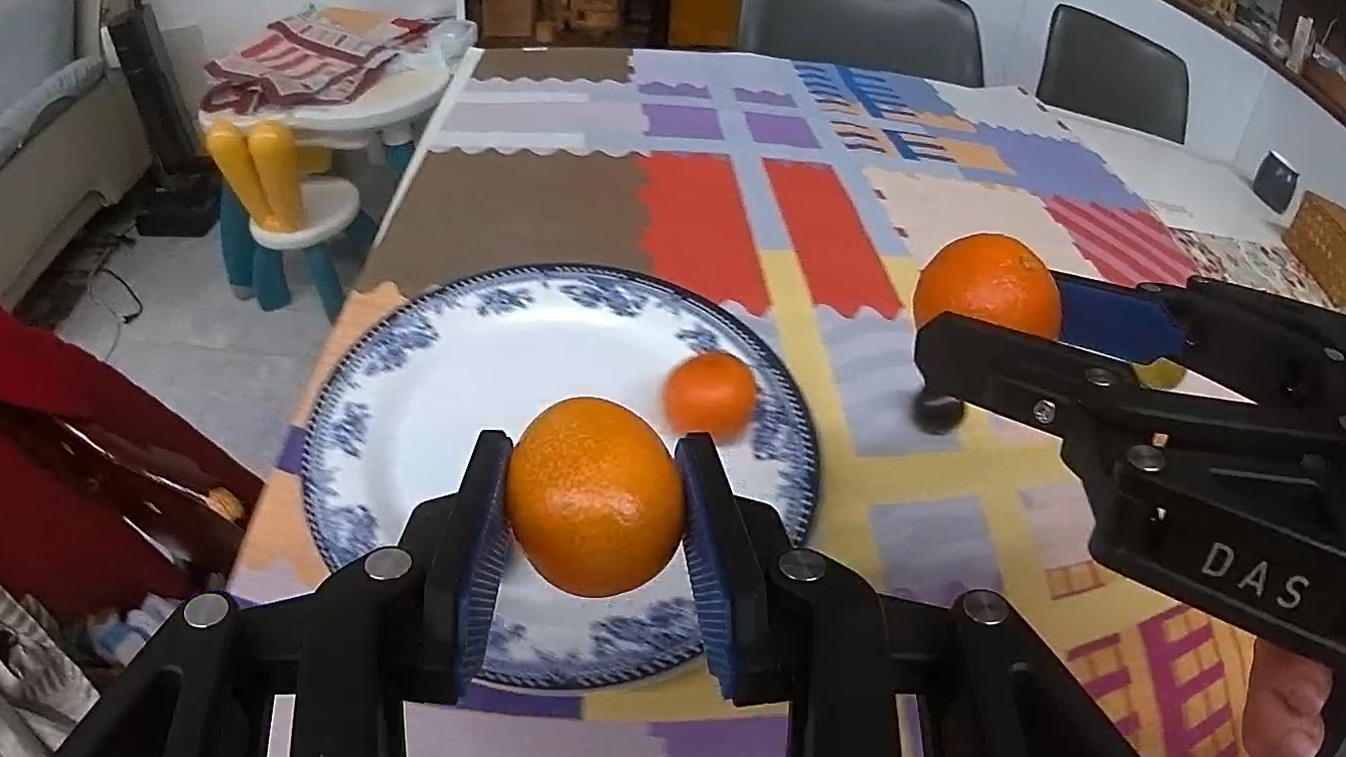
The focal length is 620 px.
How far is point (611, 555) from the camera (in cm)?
9.5
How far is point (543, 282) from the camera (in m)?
0.324
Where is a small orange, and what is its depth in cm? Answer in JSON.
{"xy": [710, 395], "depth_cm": 24.3}
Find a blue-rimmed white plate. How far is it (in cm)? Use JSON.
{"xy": [441, 405], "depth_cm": 26.9}
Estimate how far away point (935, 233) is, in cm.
39.7
